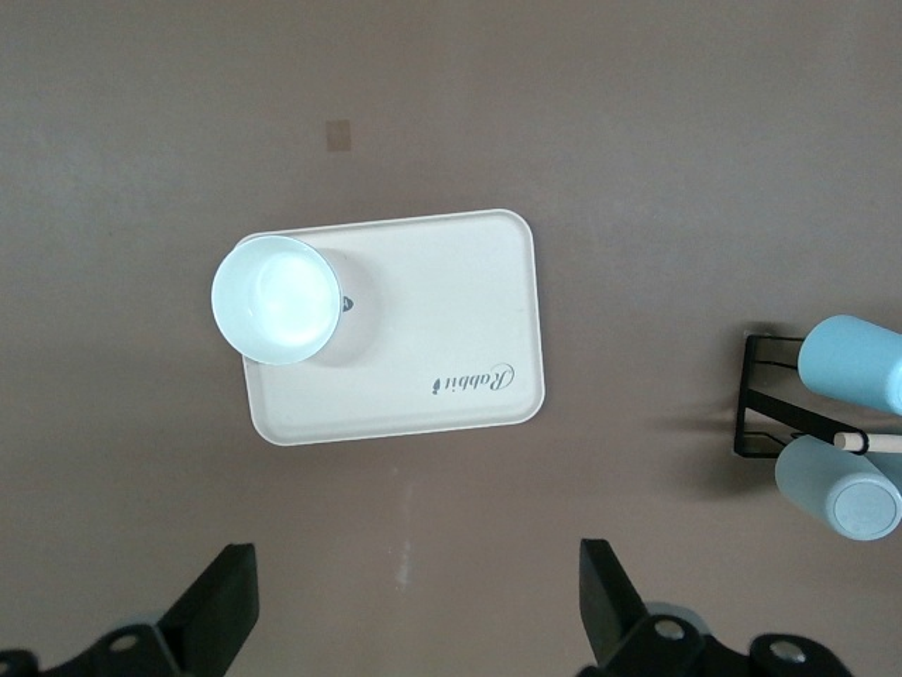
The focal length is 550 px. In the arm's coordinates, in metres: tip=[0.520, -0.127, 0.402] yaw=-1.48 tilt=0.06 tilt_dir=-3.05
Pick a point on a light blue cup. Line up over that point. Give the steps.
Light blue cup: pixel (850, 358)
Where the gripper would land: (445, 346)
Gap right in the image ~ 0.334 m
Gap up in the image ~ 0.002 m
Image right, in the arm's axes = (cos(yaw), sin(yaw)) = (cos(-1.48), sin(-1.48)) = (0.091, -0.996)
Image up, in the arm's axes = (-sin(yaw), cos(yaw)) = (0.996, 0.091)
Move = gap right * image right + gap up * image up = 0.334 * (0.091, -0.996) + 0.002 * (0.996, 0.091) = (0.032, -0.332) m
Goal = tip + move = (0.520, -0.127) + (0.032, -0.332) = (0.552, -0.459) m
Length of the move = sqrt(0.032**2 + (-0.332)**2) = 0.334 m
Lined up before the move (within 0.02 m)? 0.334 >= 0.02, so no
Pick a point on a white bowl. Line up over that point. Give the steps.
White bowl: pixel (276, 292)
Where the gripper would land: (445, 346)
Gap right in the image ~ -0.165 m
Gap up in the image ~ 0.059 m
Image right, in the arm's axes = (cos(yaw), sin(yaw)) = (cos(-1.48), sin(-1.48)) = (0.091, -0.996)
Image up, in the arm's axes = (-sin(yaw), cos(yaw)) = (0.996, 0.091)
Move = gap right * image right + gap up * image up = -0.165 * (0.091, -0.996) + 0.059 * (0.996, 0.091) = (0.044, 0.170) m
Goal = tip + move = (0.520, -0.127) + (0.044, 0.170) = (0.564, 0.043) m
Length of the move = sqrt(0.044**2 + 0.170**2) = 0.176 m
Lined up before the move (within 0.02 m)? 0.176 >= 0.02, so no
